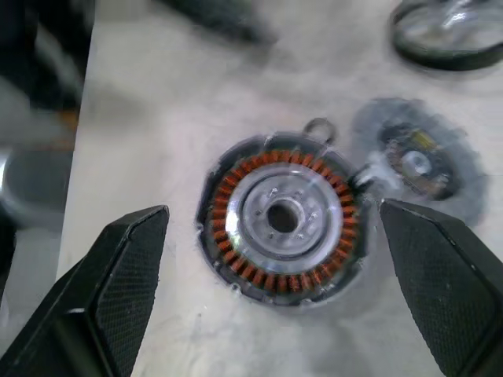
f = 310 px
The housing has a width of 9.2 cm.
